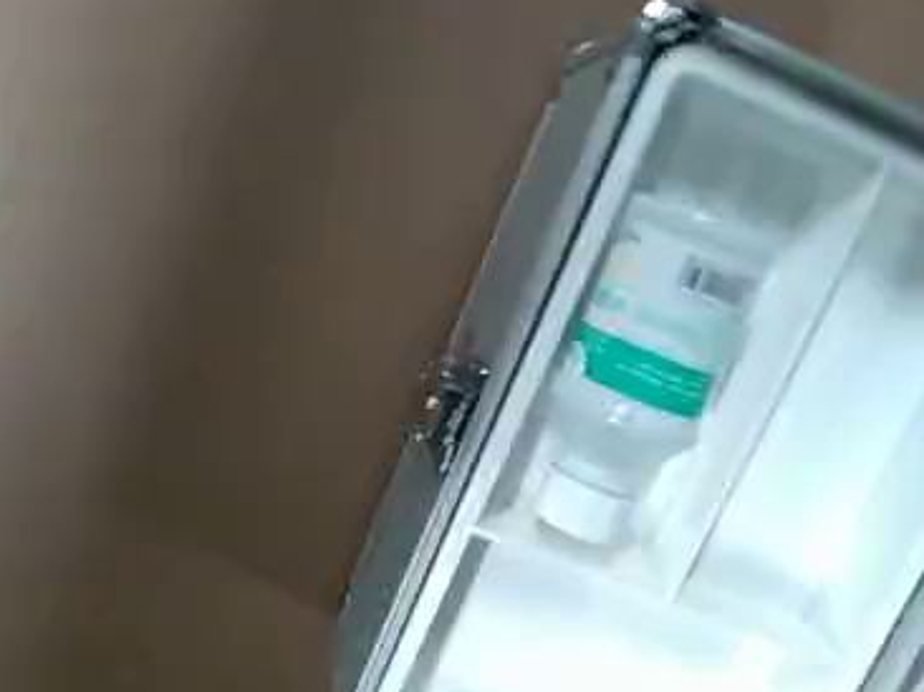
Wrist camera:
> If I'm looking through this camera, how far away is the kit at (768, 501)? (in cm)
32.6
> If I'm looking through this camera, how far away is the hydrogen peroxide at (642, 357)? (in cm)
26.6
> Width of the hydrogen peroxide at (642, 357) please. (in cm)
4.2
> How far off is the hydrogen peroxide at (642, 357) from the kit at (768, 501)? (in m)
0.092
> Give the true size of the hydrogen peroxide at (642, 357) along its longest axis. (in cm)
9.6
